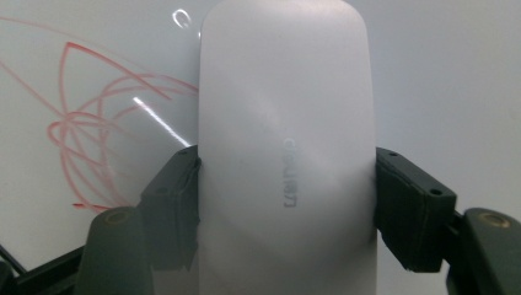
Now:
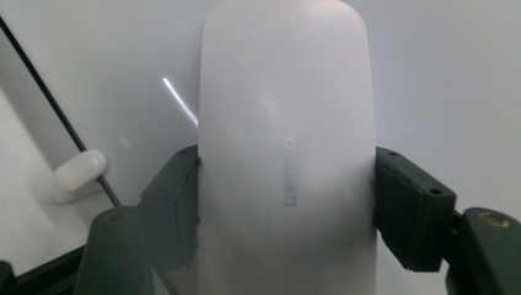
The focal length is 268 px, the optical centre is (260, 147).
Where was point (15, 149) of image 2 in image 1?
out of view
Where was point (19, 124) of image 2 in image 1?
out of view
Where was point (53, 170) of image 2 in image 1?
out of view
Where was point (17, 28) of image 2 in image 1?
out of view
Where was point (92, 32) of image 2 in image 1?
out of view
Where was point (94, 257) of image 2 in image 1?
on the gripper
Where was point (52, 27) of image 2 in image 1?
out of view
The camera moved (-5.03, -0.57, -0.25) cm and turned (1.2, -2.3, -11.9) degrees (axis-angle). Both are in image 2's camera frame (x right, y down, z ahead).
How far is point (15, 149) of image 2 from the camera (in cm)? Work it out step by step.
Match in image 1: out of view, so can't triangulate
Depth by eye ≈ 12.9 cm
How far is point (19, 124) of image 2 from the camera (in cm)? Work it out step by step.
Match in image 1: out of view, so can't triangulate
Depth by eye ≈ 13.5 cm
